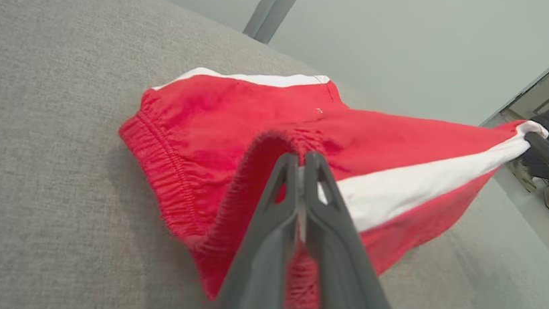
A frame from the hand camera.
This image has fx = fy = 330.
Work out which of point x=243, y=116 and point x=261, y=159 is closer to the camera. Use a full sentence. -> Of point x=243, y=116 and point x=261, y=159, nearest the camera position is point x=261, y=159.
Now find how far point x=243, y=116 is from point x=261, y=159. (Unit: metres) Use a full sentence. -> The distance separating point x=261, y=159 and point x=243, y=116 is roughly 0.139 meters.
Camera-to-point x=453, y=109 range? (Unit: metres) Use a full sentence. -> The z-distance from the camera to point x=453, y=109 is 1.149 meters.
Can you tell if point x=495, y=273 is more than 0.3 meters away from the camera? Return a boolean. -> true
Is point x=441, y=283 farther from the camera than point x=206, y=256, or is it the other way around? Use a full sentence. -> Between point x=441, y=283 and point x=206, y=256, the one lying at greater depth is point x=441, y=283.
